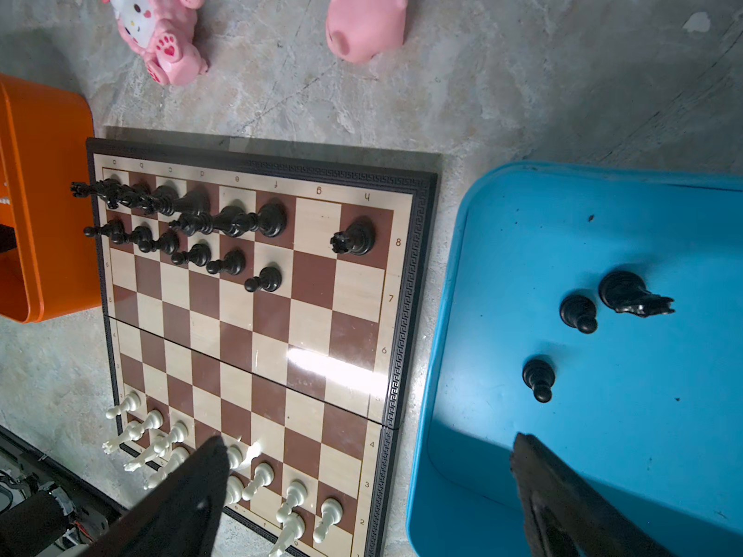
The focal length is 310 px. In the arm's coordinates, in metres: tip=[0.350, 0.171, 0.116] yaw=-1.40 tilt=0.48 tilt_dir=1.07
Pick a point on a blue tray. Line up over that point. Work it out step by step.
Blue tray: pixel (682, 217)
Spot straight below the gripper: (431, 332)
Offset right in the image ~ 0.109 m
Offset up in the image ~ 0.065 m
Image right, in the arm's axes = (cos(yaw), sin(yaw)) = (cos(-1.40), sin(-1.40)) = (0.170, -0.985)
Image up, in the arm's axes = (-sin(yaw), cos(yaw)) = (0.985, 0.170)
Move = offset right * image right + offset up * image up = 0.109 * (0.170, -0.985) + 0.065 * (0.985, 0.170) = (0.083, -0.096) m
Target = tip + move = (0.350, 0.171) + (0.083, -0.096) = (0.433, 0.075) m
Distance to move = sqrt(0.083**2 + (-0.096)**2) = 0.127 m
Lined up before the move (within 0.02 m)? 0.127 >= 0.02, so no
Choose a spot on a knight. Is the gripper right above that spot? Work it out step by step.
Knight: pixel (629, 291)
Spot straight below the gripper: (431, 332)
Offset right in the image ~ 0.087 m
Offset up in the image ~ 0.036 m
Image right, in the arm's axes = (cos(yaw), sin(yaw)) = (cos(-1.40), sin(-1.40)) = (0.170, -0.985)
Image up, in the arm's axes = (-sin(yaw), cos(yaw)) = (0.985, 0.170)
Move = offset right * image right + offset up * image up = 0.087 * (0.170, -0.985) + 0.036 * (0.985, 0.170) = (0.050, -0.080) m
Target = tip + move = (0.350, 0.171) + (0.050, -0.080) = (0.400, 0.091) m
Distance to move = sqrt(0.050**2 + (-0.080)**2) = 0.094 m
Lined up (within 0.02 m)? 0.094 >= 0.02, so no
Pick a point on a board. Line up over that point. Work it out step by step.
Board: pixel (248, 338)
Spot straight below the gripper: (431, 332)
Offset right in the image ~ -0.129 m
Offset up in the image ~ -0.016 m
Image right, in the arm's axes = (cos(yaw), sin(yaw)) = (cos(-1.40), sin(-1.40)) = (0.170, -0.985)
Image up, in the arm's axes = (-sin(yaw), cos(yaw)) = (0.985, 0.170)
Move = offset right * image right + offset up * image up = -0.129 * (0.170, -0.985) + (-0.016) * (0.985, 0.170) = (-0.038, 0.124) m
Target = tip + move = (0.350, 0.171) + (-0.038, 0.124) = (0.312, 0.295) m
Distance to move = sqrt((-0.038)**2 + 0.124**2) = 0.130 m
Lined up before the move (within 0.02 m)? 0.130 >= 0.02, so no
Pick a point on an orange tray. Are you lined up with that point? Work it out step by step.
Orange tray: pixel (31, 193)
Spot straight below the gripper: (431, 332)
Offset right in the image ~ -0.301 m
Offset up in the image ~ 0.081 m
Image right, in the arm's axes = (cos(yaw), sin(yaw)) = (cos(-1.40), sin(-1.40)) = (0.170, -0.985)
Image up, in the arm's axes = (-sin(yaw), cos(yaw)) = (0.985, 0.170)
Move = offset right * image right + offset up * image up = -0.301 * (0.170, -0.985) + 0.081 * (0.985, 0.170) = (0.029, 0.310) m
Target = tip + move = (0.350, 0.171) + (0.029, 0.310) = (0.379, 0.481) m
Distance to move = sqrt(0.029**2 + 0.310**2) = 0.311 m
Lined up (within 0.02 m)? 0.311 >= 0.02, so no
